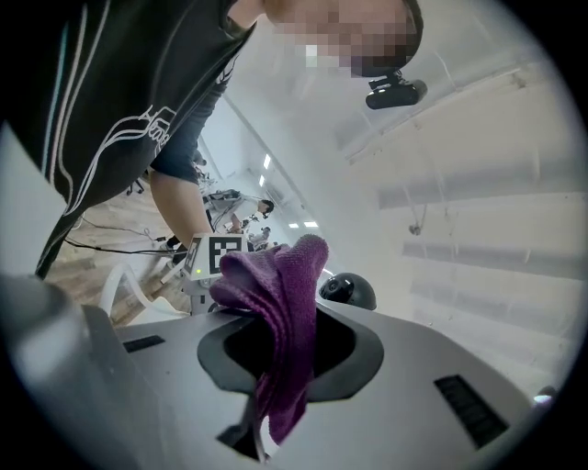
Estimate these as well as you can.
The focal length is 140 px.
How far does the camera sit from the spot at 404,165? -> 1.81 metres, roughly.
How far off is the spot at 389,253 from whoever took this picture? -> Around 3.18 metres.
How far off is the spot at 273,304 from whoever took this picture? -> About 0.08 metres.
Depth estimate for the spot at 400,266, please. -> Roughly 3.35 metres from the viewpoint.
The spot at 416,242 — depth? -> The camera is 2.70 metres from the spot at 416,242.
